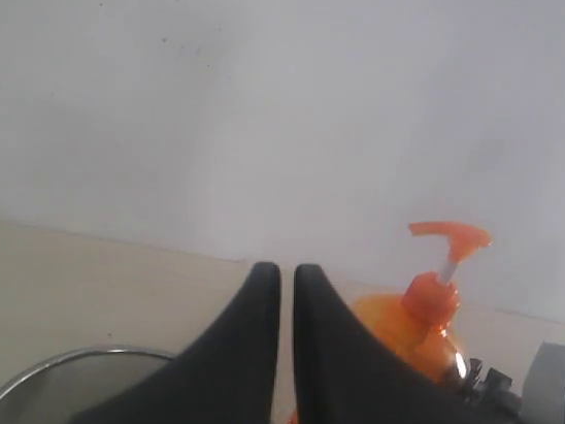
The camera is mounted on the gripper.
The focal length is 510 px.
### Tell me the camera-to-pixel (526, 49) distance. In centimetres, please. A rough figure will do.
67 cm, roughly.

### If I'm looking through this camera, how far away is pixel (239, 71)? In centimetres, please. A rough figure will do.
I'd say 59 cm.

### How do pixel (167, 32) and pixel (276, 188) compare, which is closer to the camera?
Pretty sure it's pixel (167, 32).

